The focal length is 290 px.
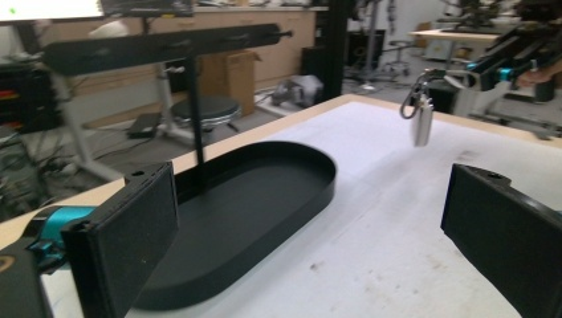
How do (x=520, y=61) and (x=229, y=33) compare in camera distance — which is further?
(x=520, y=61)

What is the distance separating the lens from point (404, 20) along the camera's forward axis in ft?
13.423

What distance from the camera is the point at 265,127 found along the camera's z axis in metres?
0.627

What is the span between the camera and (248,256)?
0.844 feet

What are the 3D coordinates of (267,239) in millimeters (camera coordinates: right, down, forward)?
(-13, 76, 272)

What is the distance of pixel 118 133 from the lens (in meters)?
2.193

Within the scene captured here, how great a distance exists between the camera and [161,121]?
2211 millimetres

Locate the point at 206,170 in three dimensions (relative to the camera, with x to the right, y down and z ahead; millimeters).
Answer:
(-97, 15, 373)

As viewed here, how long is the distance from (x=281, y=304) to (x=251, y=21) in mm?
2876

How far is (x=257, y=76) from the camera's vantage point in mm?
3020

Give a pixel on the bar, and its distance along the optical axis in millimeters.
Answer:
(165,45), 264 millimeters

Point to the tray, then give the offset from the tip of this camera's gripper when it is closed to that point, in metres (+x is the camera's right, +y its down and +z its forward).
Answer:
(265, 192), offset (-0.030, 0.037, 0.262)

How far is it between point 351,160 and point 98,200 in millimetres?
371

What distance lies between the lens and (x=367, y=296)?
0.244 meters

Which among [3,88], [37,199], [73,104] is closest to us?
[37,199]

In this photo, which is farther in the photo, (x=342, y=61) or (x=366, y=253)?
(x=342, y=61)

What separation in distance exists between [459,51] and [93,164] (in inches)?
173.94

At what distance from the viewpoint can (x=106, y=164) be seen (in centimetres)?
177.8

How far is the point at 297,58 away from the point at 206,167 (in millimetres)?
3223
